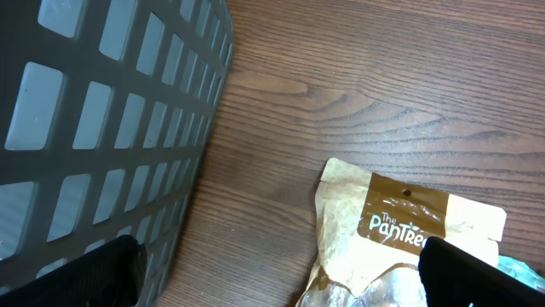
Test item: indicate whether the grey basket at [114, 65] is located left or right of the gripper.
Left.
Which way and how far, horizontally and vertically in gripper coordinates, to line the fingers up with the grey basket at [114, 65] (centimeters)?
Left by 6.4 cm; up by 5.5 cm.
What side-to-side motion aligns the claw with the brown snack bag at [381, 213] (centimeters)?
Right by 9.5 cm.
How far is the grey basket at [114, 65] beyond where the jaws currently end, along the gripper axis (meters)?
0.046 m.
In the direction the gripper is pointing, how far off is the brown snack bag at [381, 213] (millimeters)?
124 mm.
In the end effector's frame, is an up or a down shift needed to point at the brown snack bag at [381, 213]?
Down.
